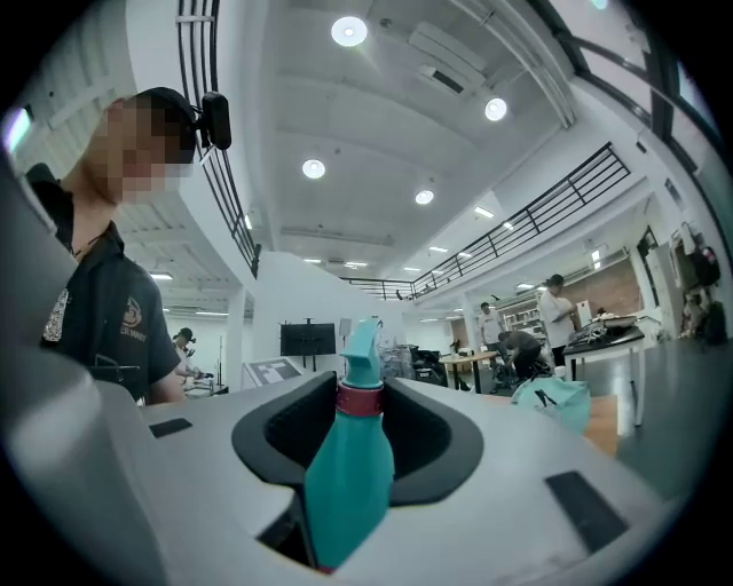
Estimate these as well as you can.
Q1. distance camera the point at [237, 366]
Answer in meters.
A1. Around 2.16 m.

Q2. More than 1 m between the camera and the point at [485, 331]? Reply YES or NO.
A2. YES

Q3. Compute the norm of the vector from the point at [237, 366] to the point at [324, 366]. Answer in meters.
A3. That's roughly 1.61 m.

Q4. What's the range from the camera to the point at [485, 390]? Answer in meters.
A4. Depth: 2.37 m.

